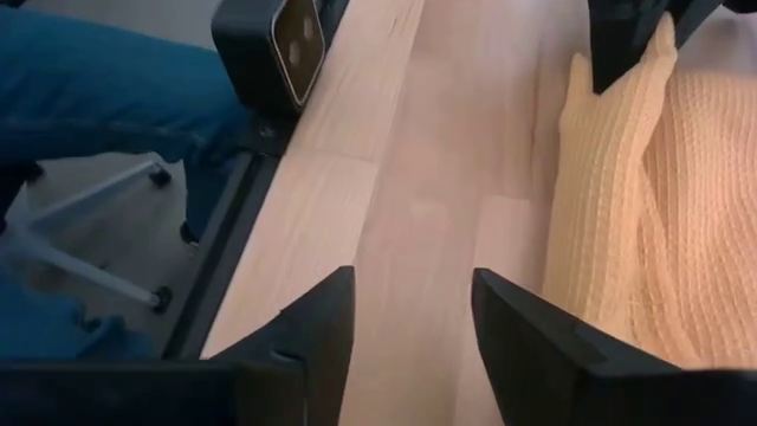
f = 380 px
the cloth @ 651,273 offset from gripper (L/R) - 9.6 cm right
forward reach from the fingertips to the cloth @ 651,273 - 3.6 cm
